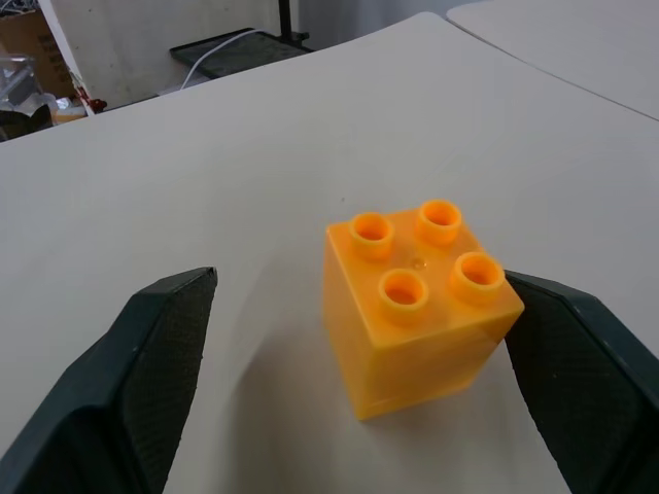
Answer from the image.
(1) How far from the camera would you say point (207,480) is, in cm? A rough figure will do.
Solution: About 8 cm.
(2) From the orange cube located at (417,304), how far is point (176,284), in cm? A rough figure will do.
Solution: It comes to 5 cm.
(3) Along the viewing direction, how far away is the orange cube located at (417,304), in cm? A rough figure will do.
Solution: Somewhere near 7 cm.
